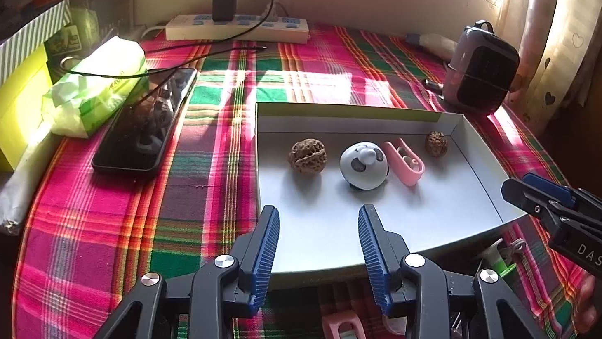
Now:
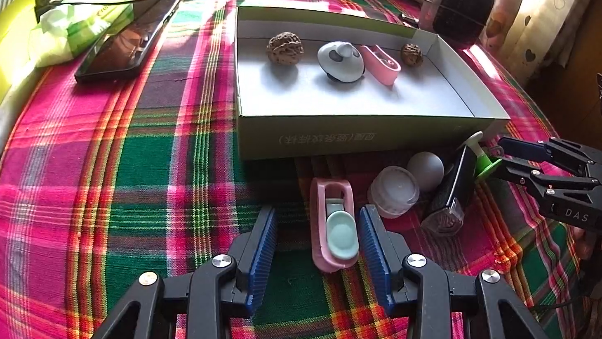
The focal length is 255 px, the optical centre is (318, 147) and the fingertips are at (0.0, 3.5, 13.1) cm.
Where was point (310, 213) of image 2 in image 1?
out of view
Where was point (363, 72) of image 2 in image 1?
[386, 175]
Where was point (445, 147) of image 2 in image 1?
[462, 253]
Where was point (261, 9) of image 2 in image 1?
[281, 105]
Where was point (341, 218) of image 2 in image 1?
out of view
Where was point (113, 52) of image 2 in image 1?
[130, 144]
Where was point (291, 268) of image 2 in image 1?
out of view
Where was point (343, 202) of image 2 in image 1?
[359, 337]
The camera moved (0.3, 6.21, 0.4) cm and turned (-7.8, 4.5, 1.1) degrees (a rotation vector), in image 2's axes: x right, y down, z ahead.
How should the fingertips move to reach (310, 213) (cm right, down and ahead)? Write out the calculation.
In image 1: out of view, so can't triangulate
Depth ≈ 13.4 cm
Right of the camera = (x - centre x) × depth / focal length = (310 - 318) × 13.4 / 255 = -0.4 cm
Down from the camera = (y - centre y) × depth / focal length = (213 - 147) × 13.4 / 255 = 3.5 cm
Offset = (right, down, depth) - fingertips = (-0.4, 3.5, 13.4) - (0.0, 3.5, 13.1) = (-0.4, 0.0, 0.3) cm
If I closed now, would that point be between the fingertips? yes
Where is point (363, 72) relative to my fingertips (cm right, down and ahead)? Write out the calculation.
In image 1: (386, 175)
Lens distortion: small
Corrected for the turn = (386, 175) rotated by (7.8, -4.5, -1.1) degrees = (365, 139)
Disparity in y = 139 - 72 = 67 px
Pixels from centre = 139 - 147 = -8 px
Depth = (focal length × move down - pixels from centre × move ahead) / disparity = (255 × 6.21 - (-8) × 0.4) / 67 = (1583.55 - (-3.2)) / 67 = 1586.75 / 67 = 23.7 cm
Right of the camera ≈ 4.4 cm
Down from the camera ≈ -7.2 cm
Offset = (right, down, depth) - fingertips = (4.4, -7.2, 23.7) - (0.0, 3.5, 13.1) = (4.4, -10.7, 10.6) cm
If I closed now, would that point be between the fingertips? no
